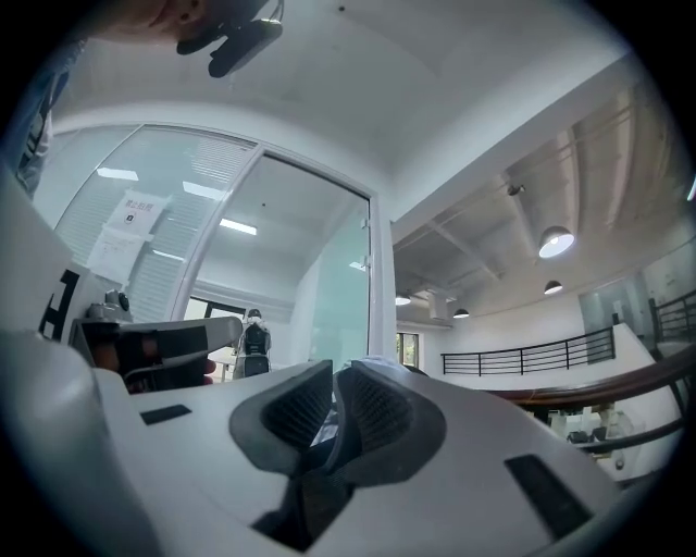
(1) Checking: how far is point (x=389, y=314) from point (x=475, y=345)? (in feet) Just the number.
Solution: 20
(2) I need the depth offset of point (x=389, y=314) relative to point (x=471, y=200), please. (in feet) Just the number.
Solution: -5
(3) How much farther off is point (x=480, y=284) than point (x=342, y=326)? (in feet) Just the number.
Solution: 12
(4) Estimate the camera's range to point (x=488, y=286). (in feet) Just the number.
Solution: 15
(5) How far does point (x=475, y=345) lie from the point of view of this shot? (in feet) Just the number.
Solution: 15
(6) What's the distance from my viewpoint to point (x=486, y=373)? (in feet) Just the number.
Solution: 13
